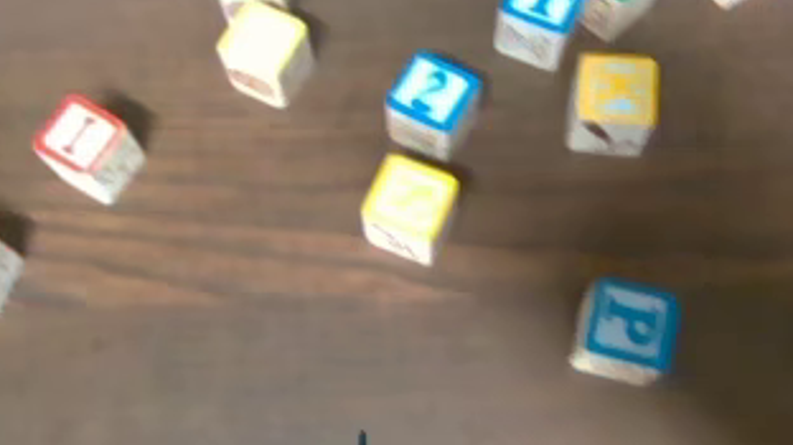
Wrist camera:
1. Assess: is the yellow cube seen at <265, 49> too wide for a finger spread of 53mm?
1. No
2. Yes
1. No
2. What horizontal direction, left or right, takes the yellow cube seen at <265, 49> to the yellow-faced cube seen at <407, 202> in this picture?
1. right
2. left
1. right
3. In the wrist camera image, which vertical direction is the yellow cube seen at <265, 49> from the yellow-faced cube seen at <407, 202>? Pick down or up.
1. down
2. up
2. up
